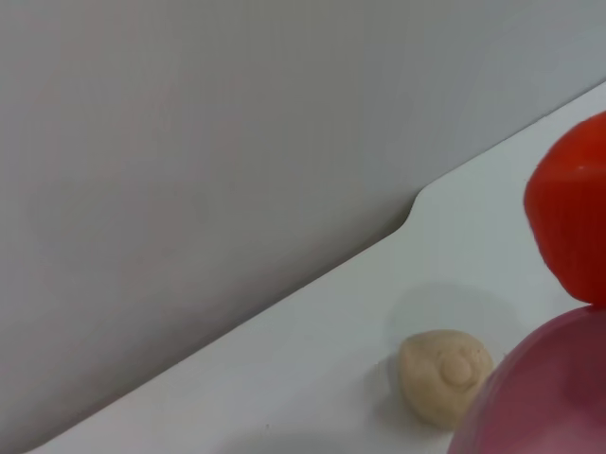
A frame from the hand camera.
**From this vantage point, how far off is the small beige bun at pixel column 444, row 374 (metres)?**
0.337 m

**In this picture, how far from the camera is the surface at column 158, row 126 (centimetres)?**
30.1 cm

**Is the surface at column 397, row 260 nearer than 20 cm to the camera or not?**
no

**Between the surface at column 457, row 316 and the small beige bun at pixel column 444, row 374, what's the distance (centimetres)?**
8.0 cm

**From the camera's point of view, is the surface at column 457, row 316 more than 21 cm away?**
yes

